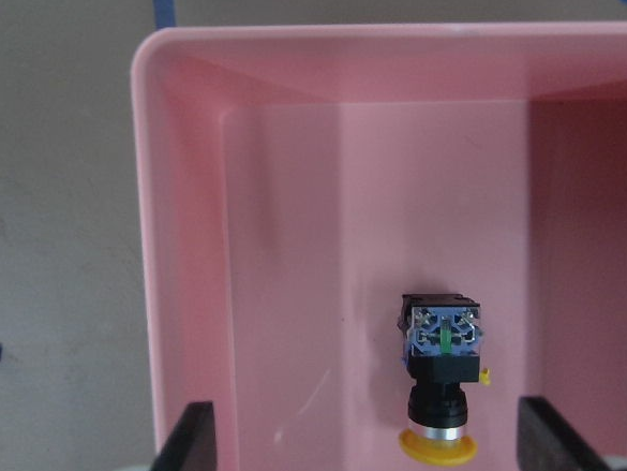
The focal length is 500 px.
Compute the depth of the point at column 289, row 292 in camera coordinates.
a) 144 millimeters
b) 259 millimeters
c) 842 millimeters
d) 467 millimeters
b) 259 millimeters
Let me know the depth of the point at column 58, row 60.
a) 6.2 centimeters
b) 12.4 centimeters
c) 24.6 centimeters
c) 24.6 centimeters
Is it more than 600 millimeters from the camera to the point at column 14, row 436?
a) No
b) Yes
a) No
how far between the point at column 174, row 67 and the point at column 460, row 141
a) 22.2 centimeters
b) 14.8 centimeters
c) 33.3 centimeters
b) 14.8 centimeters
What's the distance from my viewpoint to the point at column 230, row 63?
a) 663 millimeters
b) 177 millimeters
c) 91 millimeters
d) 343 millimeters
b) 177 millimeters
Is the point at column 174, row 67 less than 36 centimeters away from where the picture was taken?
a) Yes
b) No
a) Yes
